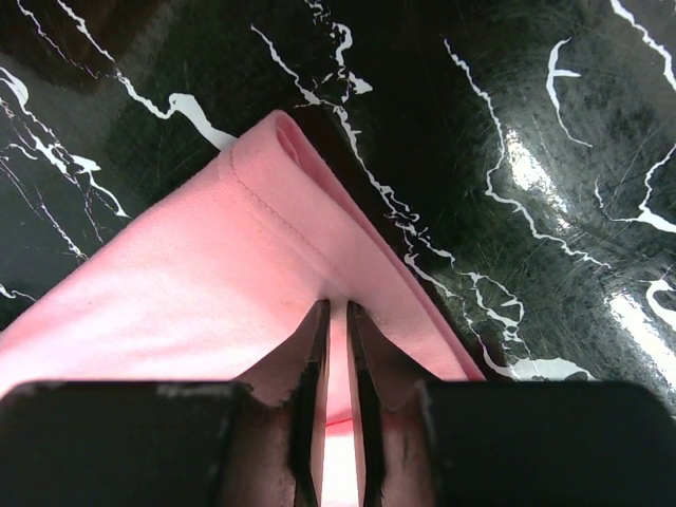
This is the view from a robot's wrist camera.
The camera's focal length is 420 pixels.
how much further does the gripper need to advance to be level with the pink cloth at (x=214, y=275) 0.9 centimetres
Should the jaws be shifted right to match up with the pink cloth at (x=214, y=275)? No
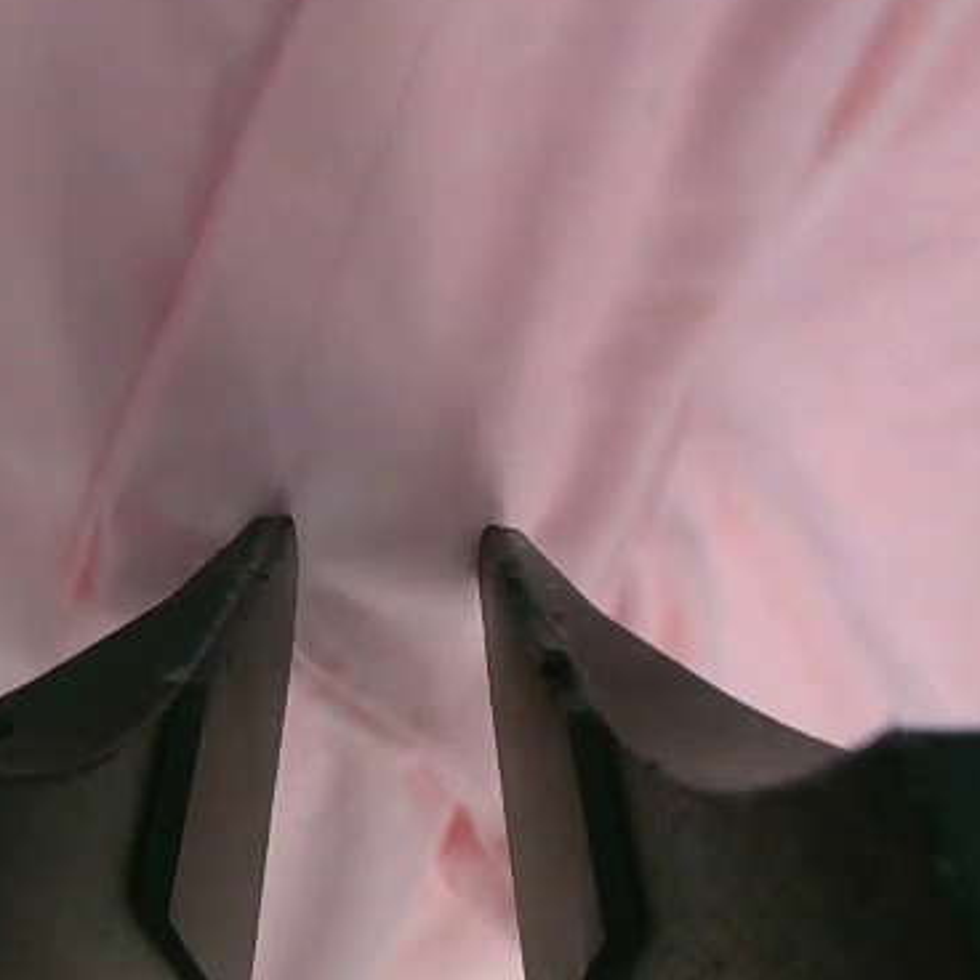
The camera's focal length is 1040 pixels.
how much further does the gripper need to advance to be level with the pink cloth at (x=150, y=155) 2.6 centimetres
Should the jaws be shifted right to match up with the pink cloth at (x=150, y=155)? No
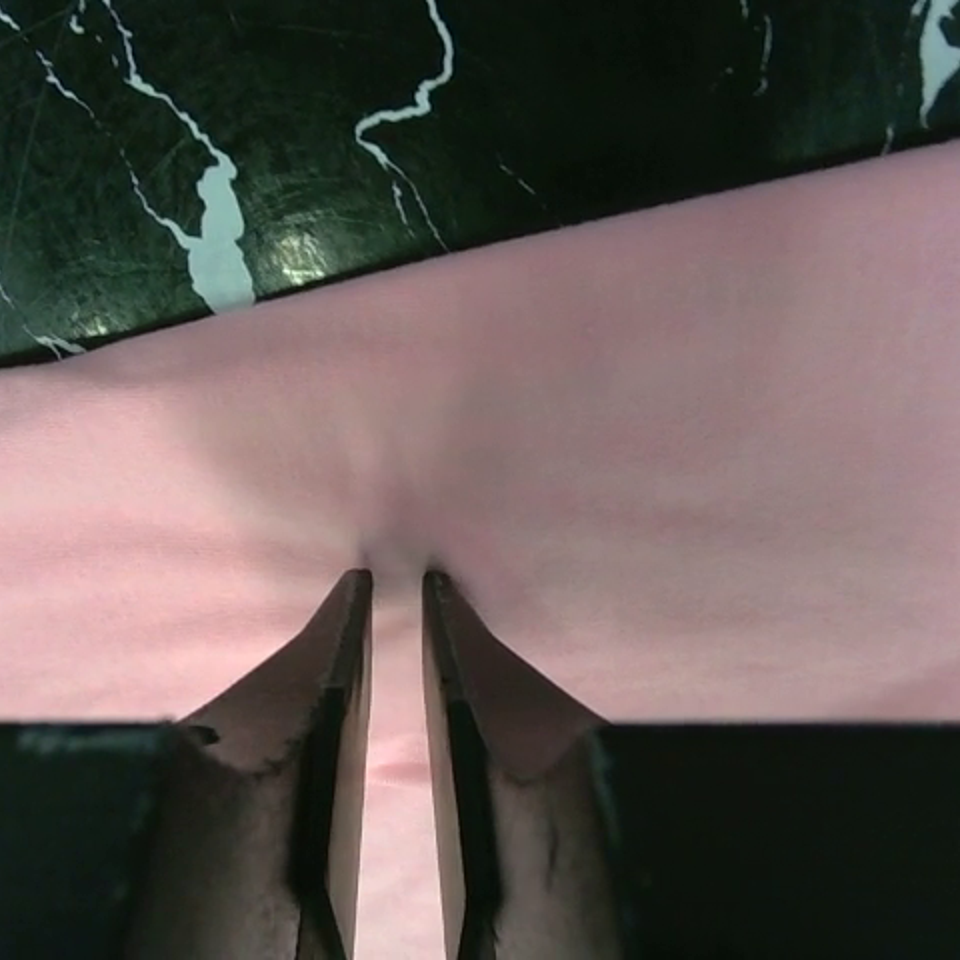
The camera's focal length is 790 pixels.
Should the jaws be shifted right to match up with the pink cloth at (x=709, y=441)? Yes
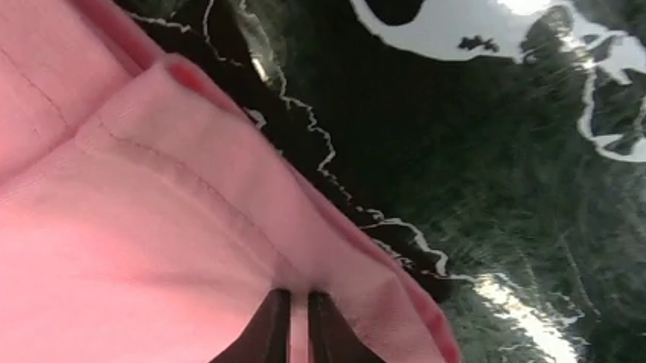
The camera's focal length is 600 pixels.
Should the jaws be shifted right to match up with the pink cloth at (x=52, y=221)? No
